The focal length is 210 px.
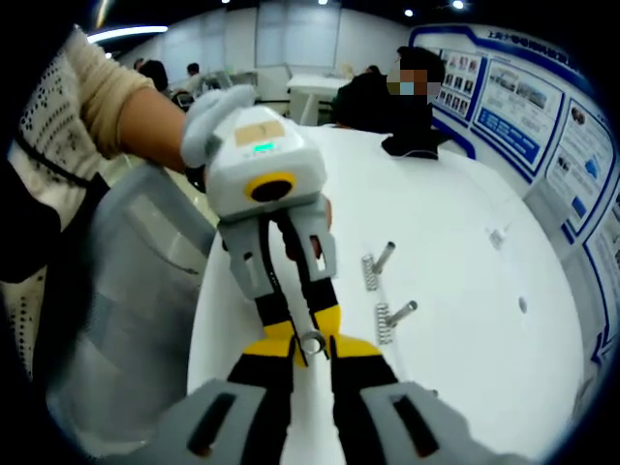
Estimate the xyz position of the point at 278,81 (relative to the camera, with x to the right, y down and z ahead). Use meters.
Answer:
(-0.736, -3.308, 3.302)

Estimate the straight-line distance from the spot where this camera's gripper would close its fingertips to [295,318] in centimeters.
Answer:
11.1

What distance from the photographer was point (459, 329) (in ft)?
0.722

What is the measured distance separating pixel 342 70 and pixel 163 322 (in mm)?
4053

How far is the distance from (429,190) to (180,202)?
52.7cm

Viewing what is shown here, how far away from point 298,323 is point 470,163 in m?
0.958

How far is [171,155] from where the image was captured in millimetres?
189

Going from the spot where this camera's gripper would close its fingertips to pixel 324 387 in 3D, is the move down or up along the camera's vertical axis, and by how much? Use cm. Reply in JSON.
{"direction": "down", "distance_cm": 9.8}

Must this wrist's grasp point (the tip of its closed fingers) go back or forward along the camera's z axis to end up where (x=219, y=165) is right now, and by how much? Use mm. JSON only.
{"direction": "back", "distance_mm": 42}

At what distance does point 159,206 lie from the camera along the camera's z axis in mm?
221

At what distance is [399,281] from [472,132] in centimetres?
287.2

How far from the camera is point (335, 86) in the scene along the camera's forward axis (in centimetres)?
162.6

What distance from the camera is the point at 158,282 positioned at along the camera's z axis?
224mm

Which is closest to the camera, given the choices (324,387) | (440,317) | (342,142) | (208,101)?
(208,101)

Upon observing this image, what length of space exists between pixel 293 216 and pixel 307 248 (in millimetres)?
26

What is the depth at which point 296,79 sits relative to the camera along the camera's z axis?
6.304 ft

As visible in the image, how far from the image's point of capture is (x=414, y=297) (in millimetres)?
255

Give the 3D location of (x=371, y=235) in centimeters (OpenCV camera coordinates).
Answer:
(9.5, -0.5, 32.4)

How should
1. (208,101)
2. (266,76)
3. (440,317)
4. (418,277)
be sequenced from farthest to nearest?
(266,76) > (418,277) > (440,317) > (208,101)

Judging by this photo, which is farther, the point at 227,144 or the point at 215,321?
the point at 215,321

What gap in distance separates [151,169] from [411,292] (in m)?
0.396

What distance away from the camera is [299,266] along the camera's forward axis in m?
0.154

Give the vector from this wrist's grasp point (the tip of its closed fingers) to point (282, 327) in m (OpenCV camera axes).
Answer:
(-0.026, 0.002, 0.010)

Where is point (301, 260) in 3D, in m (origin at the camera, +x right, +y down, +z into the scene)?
(-0.009, 0.016, 0.150)

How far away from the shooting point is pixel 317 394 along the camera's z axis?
171mm

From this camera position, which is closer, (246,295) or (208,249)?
(246,295)
